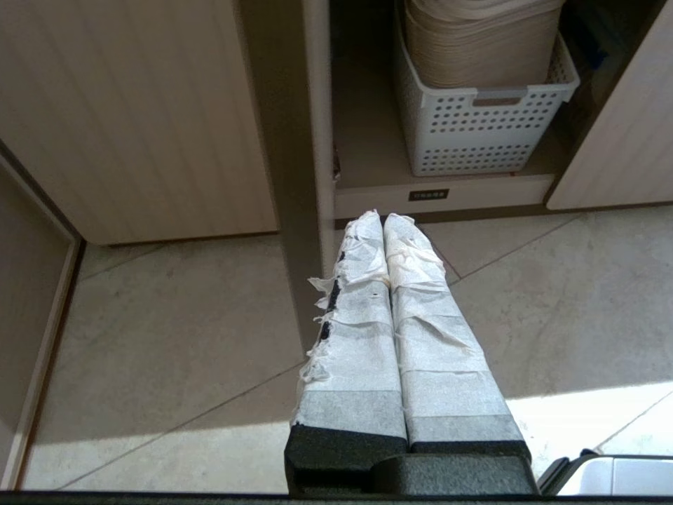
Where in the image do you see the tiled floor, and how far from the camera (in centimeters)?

(596, 295), 81.9 centimeters

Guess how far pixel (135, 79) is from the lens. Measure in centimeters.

Close to 53.9 centimeters.

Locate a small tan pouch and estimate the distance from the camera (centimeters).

This photo doesn't show any small tan pouch.

